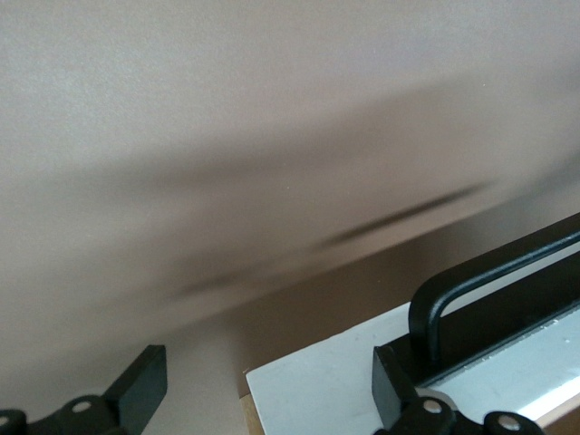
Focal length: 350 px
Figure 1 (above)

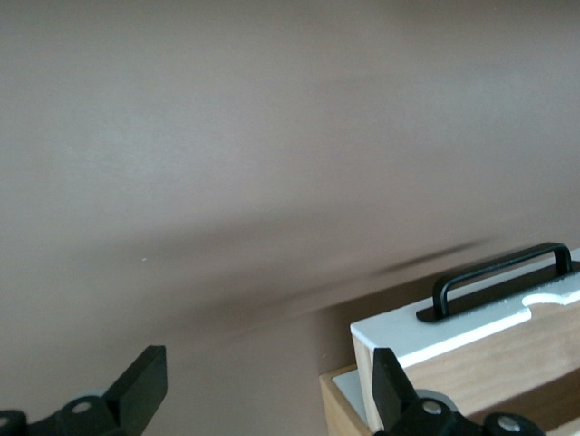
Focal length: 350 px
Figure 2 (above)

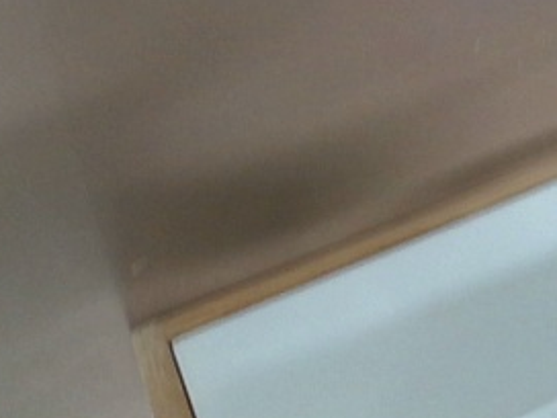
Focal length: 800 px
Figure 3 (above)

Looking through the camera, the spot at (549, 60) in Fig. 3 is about 30.4 centimeters away.
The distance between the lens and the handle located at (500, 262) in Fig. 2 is 34.8 centimeters.
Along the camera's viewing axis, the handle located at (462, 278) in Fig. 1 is 16.1 centimeters out.
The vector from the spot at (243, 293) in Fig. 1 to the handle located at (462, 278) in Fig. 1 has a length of 17.7 centimeters.
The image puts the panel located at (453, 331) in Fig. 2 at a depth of 30.5 centimeters.
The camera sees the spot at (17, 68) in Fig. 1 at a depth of 19.9 centimeters.
